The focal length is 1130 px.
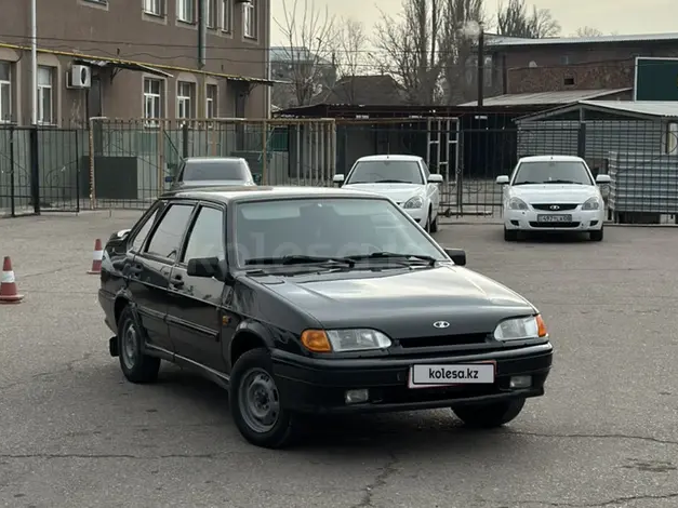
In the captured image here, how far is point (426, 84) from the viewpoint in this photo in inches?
2598

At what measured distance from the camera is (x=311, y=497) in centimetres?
537

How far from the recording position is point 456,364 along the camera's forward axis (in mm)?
5923

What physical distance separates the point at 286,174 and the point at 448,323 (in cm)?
2832

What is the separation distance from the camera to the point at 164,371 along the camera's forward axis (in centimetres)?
863

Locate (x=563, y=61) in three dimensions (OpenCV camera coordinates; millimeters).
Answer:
(13999, -12016, 70414)

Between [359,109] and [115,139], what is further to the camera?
[359,109]

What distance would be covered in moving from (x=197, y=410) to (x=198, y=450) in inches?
41.1

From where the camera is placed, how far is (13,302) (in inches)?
483

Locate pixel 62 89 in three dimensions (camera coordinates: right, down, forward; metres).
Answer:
(-7.73, -4.61, 31.32)

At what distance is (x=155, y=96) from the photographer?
3760 cm

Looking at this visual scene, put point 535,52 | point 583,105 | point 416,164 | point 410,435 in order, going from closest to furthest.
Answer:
point 410,435 < point 416,164 < point 583,105 < point 535,52

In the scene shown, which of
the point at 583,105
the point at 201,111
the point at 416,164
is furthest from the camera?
the point at 201,111

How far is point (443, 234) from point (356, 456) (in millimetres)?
16277

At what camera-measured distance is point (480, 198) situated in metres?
33.3

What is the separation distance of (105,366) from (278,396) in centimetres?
309

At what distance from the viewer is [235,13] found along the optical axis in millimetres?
44053

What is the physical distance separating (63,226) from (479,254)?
9.59 meters

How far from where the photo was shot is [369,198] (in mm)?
7568

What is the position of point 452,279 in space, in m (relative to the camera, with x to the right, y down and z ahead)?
(0.68, 0.15, 6.72)

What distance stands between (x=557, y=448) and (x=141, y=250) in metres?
3.43

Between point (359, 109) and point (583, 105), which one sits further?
point (359, 109)

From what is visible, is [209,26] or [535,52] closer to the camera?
[209,26]
